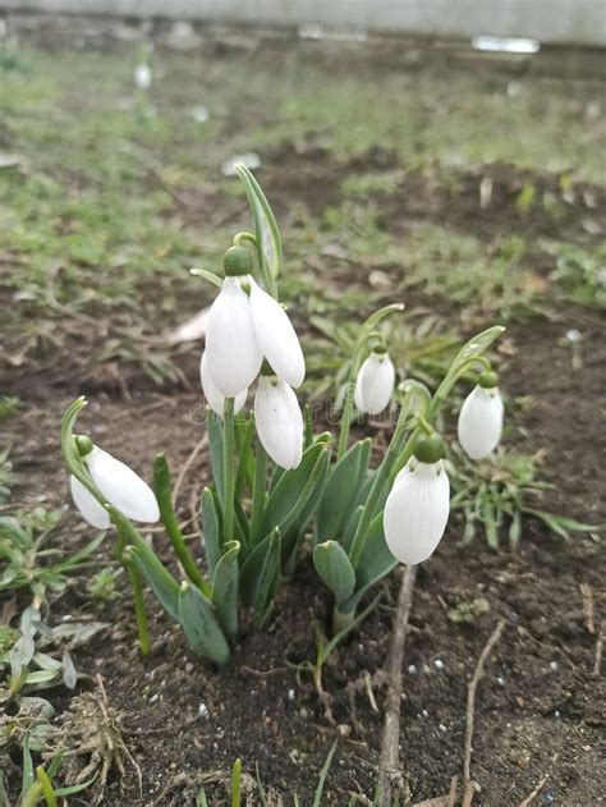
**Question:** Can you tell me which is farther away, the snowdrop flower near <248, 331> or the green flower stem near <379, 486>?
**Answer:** the green flower stem

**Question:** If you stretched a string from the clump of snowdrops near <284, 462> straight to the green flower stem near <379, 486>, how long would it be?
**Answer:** about 0.034 metres

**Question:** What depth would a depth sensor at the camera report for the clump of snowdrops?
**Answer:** about 0.258 metres

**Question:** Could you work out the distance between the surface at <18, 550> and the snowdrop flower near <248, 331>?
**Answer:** about 0.124 metres

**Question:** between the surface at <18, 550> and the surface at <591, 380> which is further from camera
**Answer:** the surface at <591, 380>

